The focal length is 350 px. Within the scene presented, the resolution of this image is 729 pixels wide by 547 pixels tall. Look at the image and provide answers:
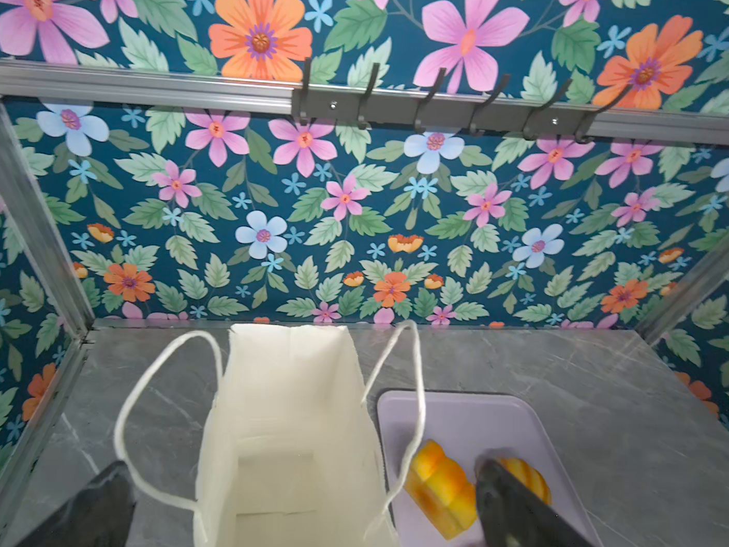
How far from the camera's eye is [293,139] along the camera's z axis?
503 mm

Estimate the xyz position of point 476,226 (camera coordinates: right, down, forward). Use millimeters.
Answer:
(192, -77, 661)

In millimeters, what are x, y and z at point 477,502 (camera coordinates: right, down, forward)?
(30, 60, 101)

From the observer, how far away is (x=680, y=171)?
657 millimetres

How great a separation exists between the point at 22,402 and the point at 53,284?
0.600 feet

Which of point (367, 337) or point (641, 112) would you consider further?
point (367, 337)

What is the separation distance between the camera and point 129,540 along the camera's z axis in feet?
1.22

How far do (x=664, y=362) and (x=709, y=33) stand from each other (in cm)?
61.5

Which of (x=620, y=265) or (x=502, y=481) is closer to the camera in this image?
(x=502, y=481)

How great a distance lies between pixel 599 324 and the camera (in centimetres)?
86.6

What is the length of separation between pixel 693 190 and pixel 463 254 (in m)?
0.38

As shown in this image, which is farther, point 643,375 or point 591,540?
point 643,375

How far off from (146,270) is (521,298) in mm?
743

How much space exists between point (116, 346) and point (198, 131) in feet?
1.27

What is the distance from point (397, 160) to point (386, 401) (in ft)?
1.23

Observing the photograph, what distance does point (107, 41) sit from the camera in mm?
376

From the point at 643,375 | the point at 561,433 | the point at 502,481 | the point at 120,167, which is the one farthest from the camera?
the point at 643,375

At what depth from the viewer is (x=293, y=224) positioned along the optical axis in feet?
1.93

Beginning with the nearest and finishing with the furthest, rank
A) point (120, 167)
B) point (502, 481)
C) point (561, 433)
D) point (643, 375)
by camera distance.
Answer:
1. point (502, 481)
2. point (120, 167)
3. point (561, 433)
4. point (643, 375)

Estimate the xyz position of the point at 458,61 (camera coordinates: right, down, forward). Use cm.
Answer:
(11.9, -26.2, 48.9)

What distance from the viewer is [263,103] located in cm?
44.2

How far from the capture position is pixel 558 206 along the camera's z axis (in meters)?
0.66

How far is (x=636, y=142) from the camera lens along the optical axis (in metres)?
0.61
